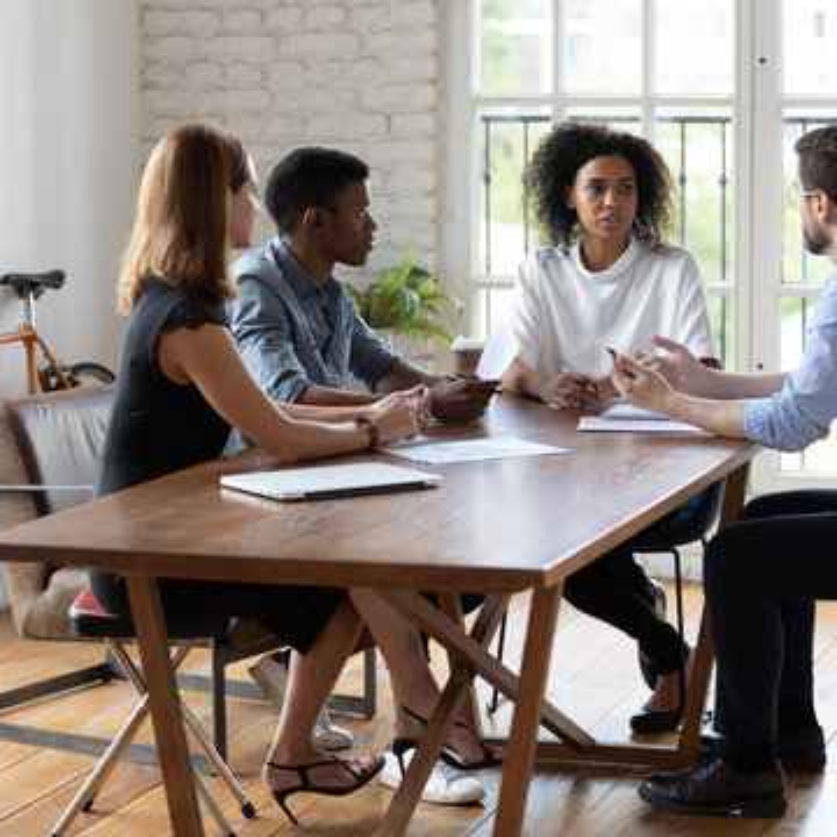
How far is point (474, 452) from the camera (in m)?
3.594
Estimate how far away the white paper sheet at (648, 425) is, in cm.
394.7
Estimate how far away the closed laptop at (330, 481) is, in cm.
310.9
